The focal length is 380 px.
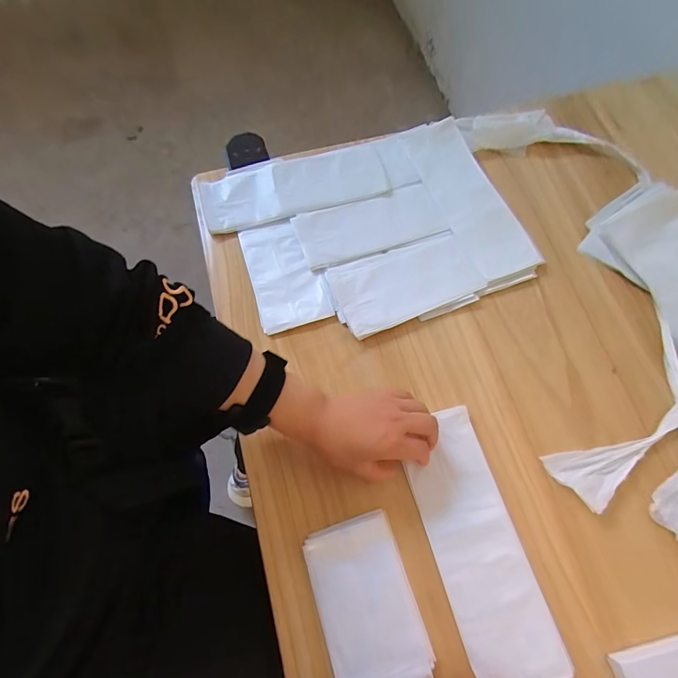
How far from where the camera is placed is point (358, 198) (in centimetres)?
52.4

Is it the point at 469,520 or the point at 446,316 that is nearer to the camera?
the point at 469,520

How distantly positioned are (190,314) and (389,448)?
0.672ft

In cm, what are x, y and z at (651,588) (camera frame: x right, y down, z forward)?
(29.3, 23.6, 35.9)

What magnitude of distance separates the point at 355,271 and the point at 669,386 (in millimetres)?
377

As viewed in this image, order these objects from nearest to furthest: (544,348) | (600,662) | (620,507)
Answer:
(600,662) < (620,507) < (544,348)

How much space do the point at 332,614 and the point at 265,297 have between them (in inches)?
13.46

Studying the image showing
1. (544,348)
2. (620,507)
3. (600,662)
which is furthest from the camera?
(544,348)

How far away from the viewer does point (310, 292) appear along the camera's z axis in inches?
18.46

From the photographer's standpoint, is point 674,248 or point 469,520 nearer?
point 469,520

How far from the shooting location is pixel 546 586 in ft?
1.162

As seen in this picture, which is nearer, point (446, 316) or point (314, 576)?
point (314, 576)

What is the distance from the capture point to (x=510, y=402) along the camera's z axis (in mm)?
432

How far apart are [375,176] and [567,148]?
0.953 feet

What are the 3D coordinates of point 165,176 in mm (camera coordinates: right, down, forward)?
(-614, -568, 1318)

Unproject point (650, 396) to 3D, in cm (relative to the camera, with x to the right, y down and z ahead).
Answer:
(34.4, 6.5, 43.3)

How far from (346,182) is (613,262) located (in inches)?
14.09

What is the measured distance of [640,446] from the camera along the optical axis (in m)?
0.409

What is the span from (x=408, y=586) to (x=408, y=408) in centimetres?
16.8

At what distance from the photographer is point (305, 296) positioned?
467 mm

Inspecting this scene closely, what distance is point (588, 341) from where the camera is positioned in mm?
466

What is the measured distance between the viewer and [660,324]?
466 millimetres

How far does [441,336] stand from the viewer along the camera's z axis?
45.7cm
